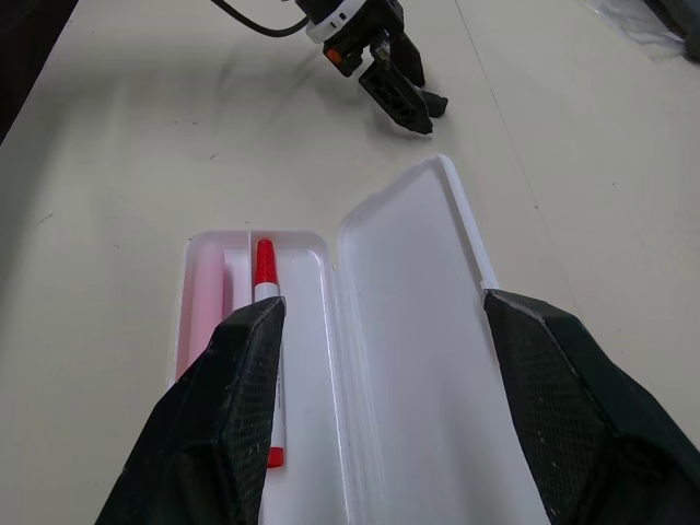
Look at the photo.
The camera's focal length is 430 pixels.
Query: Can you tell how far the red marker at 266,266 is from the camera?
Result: 0.256 m
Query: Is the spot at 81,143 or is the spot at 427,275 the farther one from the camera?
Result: the spot at 81,143
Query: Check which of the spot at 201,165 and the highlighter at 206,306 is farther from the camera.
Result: the spot at 201,165
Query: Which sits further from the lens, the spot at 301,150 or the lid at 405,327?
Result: the spot at 301,150
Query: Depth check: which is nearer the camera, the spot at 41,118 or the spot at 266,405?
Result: the spot at 266,405
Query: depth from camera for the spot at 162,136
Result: 0.310 m
